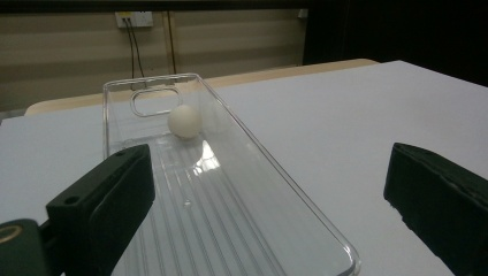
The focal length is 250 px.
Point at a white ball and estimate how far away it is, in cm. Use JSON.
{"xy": [185, 117], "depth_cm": 28.9}
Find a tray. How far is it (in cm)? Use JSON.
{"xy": [234, 222], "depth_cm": 20.4}
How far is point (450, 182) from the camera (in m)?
0.065
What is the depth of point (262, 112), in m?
0.365
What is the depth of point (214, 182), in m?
0.242
